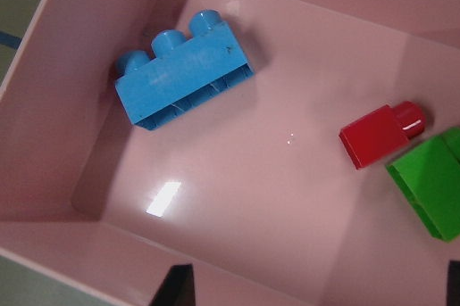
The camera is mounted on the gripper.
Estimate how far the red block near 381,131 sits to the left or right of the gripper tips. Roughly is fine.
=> For the red block near 381,131: 6 cm right.
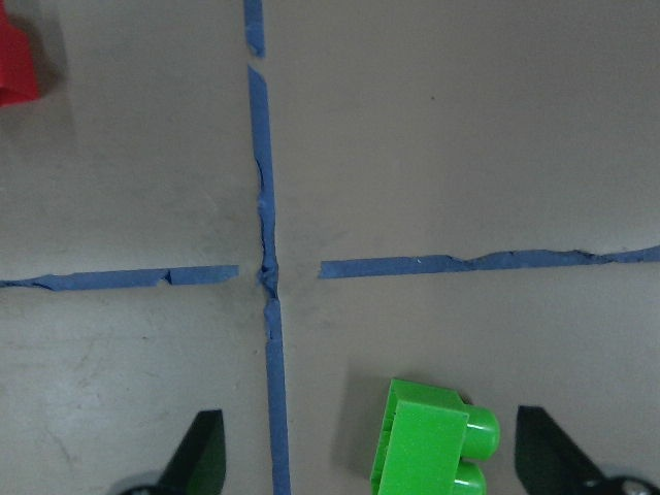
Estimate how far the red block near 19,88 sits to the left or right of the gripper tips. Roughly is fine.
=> For the red block near 19,88: 18 cm left.
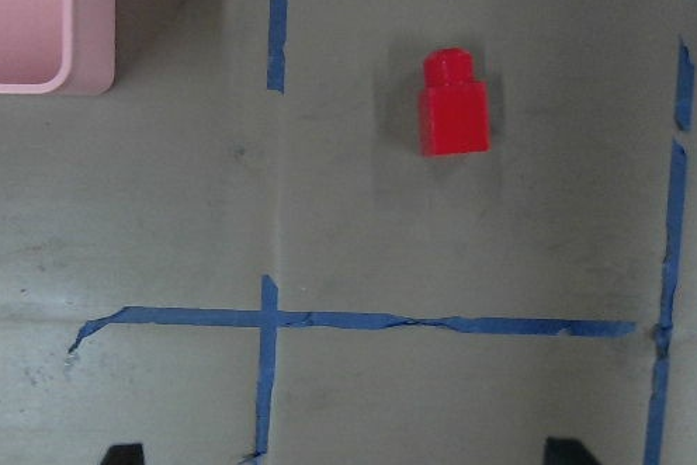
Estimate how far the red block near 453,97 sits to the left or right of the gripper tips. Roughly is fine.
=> For the red block near 453,97: 7 cm right.
